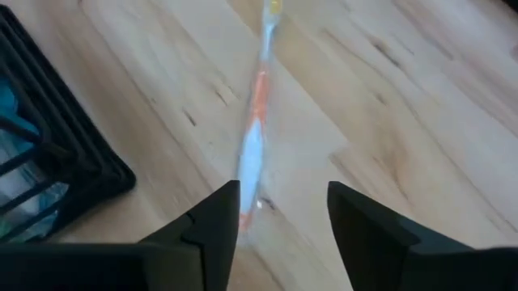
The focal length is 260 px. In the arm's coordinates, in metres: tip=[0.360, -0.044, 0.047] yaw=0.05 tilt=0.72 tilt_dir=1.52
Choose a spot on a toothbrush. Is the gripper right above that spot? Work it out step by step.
Toothbrush: pixel (251, 161)
Where the gripper would land: (267, 209)
Offset right in the picture ≈ -0.011 m
Offset up in the picture ≈ 0.030 m
Picture right, in the arm's axes = (cos(yaw), sin(yaw)) = (cos(0.05), sin(0.05)) = (0.999, 0.050)
Picture up, in the arm's axes = (-sin(yaw), cos(yaw)) = (-0.050, 0.999)
Move = offset right × picture right + offset up × picture up = -0.011 × (0.999, 0.050) + 0.030 × (-0.050, 0.999) = (-0.012, 0.029) m
Target = tip + move = (0.360, -0.044) + (-0.012, 0.029) = (0.348, -0.015) m
Length of the move = √((-0.012)² + 0.029²) = 0.031 m
Lined up (within 0.02 m)? 0.031 ≥ 0.02, so no
